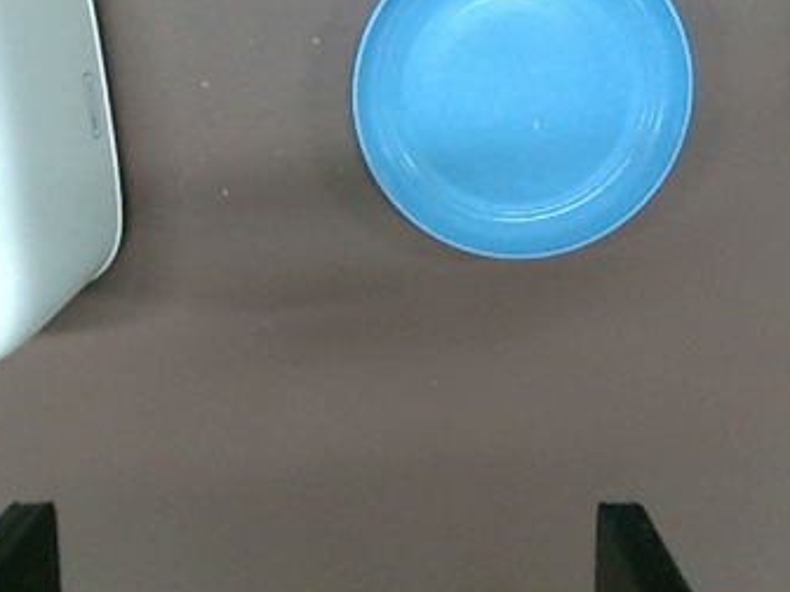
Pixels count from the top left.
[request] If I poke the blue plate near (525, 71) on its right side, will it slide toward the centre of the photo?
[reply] Yes
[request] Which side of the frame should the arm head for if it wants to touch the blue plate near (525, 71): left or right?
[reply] Right
